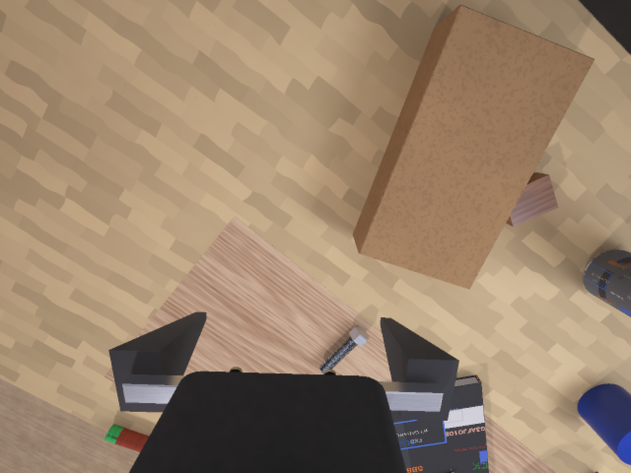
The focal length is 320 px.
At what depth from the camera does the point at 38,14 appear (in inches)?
10.52

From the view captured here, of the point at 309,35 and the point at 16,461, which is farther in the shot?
the point at 16,461

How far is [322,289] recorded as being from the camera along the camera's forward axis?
34.2 cm

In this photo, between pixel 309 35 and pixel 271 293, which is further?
pixel 271 293

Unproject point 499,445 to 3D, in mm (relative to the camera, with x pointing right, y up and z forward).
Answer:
(234, -267, 406)

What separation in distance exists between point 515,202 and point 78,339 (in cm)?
47.0

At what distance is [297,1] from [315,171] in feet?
0.456

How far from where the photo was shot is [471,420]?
378 mm

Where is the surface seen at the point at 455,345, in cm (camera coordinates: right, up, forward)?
(15.8, -12.4, 36.1)

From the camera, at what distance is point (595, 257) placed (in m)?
0.321

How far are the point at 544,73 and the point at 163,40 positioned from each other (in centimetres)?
30.1

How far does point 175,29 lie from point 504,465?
0.617m

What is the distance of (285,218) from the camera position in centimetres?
31.8

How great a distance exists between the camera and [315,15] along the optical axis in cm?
26.4

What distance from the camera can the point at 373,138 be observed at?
0.294 metres

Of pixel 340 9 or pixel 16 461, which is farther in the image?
pixel 16 461

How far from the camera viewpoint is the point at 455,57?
22.3 centimetres
